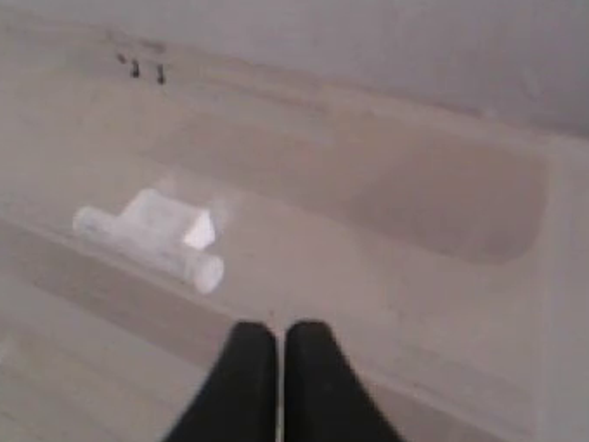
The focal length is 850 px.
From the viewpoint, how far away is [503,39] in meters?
0.072

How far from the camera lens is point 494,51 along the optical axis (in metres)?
0.073

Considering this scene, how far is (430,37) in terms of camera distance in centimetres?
7.6

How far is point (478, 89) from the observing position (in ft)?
0.249

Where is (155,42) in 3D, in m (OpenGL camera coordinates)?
(-0.017, 0.021, -0.100)

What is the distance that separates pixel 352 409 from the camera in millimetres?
92

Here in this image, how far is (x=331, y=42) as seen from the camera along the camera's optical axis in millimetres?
83

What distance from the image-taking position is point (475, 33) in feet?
0.239

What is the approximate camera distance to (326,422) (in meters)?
0.090

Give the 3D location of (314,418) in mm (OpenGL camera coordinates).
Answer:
(2, -20, -91)

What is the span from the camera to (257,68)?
0.100m

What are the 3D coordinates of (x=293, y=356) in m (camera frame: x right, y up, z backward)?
(0.000, -0.016, -0.105)
